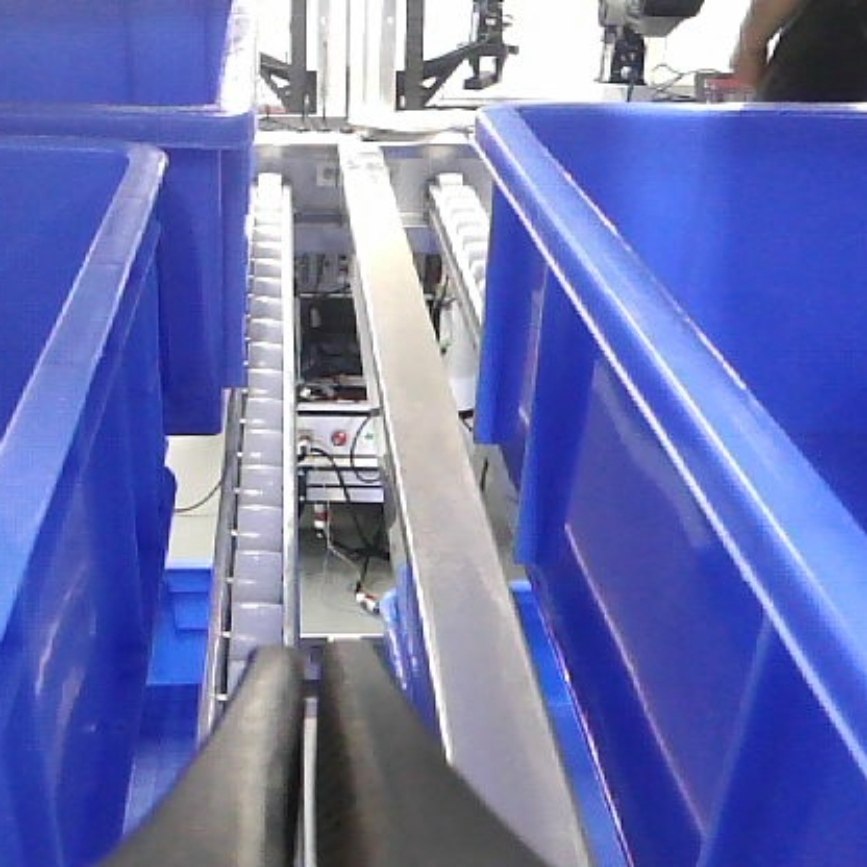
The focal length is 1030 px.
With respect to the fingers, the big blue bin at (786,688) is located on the right.
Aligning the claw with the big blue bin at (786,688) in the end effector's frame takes 0.09 metres right and 0.04 metres down.
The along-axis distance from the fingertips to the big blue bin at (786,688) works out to 0.07 metres.
